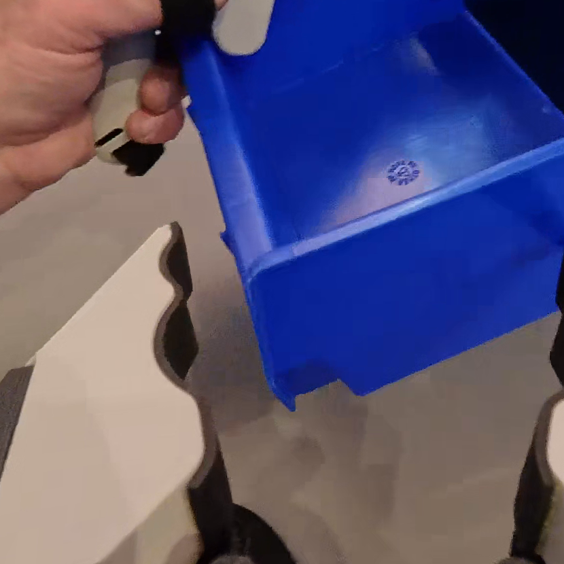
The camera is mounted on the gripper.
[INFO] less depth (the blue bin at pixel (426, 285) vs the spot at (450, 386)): The blue bin at pixel (426, 285).
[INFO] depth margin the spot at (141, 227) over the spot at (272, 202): 18.5 cm.
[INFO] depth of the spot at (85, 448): 7.9 cm.
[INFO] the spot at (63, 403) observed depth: 8.7 cm.
